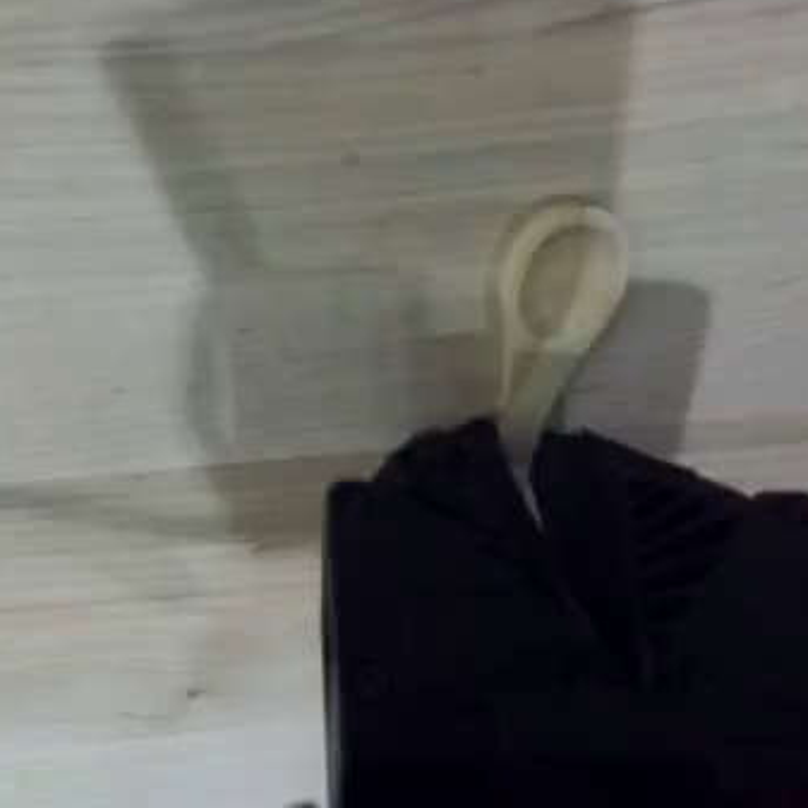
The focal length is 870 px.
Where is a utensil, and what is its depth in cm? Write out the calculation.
Pixel: (555, 305)
Edges: (494, 406), (595, 202)
Span in pixels = √((595 − 494)² + (406 − 202)²) = 228 px
Actual span ≈ 5.1 cm
Depth = focal length × actual span ÷ span in pixels = 870 × 5.1 ÷ 228 = 19.5 cm
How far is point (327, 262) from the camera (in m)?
0.174
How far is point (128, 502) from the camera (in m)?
0.200
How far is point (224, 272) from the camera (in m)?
0.173
